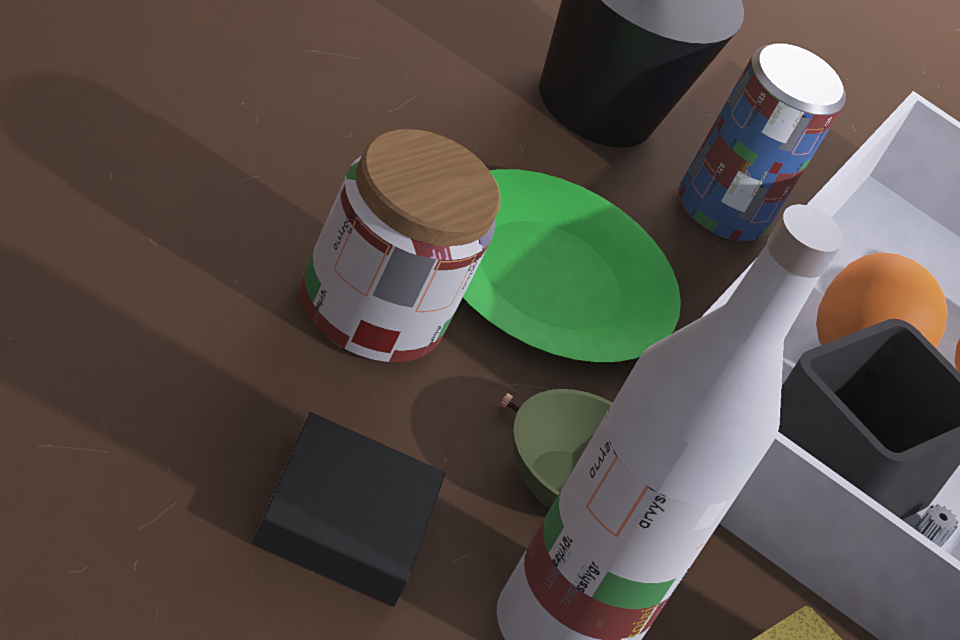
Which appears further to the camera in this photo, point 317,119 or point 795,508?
point 317,119

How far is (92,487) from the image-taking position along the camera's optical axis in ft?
3.956

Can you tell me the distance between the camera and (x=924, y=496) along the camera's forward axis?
4.617 feet

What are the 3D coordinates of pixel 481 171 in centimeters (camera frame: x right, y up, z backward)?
(0.1, 8.4, -132.5)

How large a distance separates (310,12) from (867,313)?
0.421m

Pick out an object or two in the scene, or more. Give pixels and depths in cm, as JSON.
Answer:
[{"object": "box", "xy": [350, 509], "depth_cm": 122.9}, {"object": "bin", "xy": [888, 403], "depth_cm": 144.1}]

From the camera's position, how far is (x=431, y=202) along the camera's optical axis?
4.231ft

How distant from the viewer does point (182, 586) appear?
1182 millimetres

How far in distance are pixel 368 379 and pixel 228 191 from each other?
15.7cm

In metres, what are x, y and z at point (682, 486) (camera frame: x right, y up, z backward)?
(0.097, -0.080, -1.126)

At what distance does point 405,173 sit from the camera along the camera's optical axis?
129.9cm

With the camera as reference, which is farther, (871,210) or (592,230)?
(871,210)

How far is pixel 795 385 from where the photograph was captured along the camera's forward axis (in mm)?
1359

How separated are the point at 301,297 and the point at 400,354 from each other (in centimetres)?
6.7

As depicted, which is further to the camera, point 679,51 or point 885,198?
point 885,198

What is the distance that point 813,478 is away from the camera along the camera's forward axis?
1310 millimetres

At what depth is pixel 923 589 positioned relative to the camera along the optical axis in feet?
4.287

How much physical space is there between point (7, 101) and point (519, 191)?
0.323m
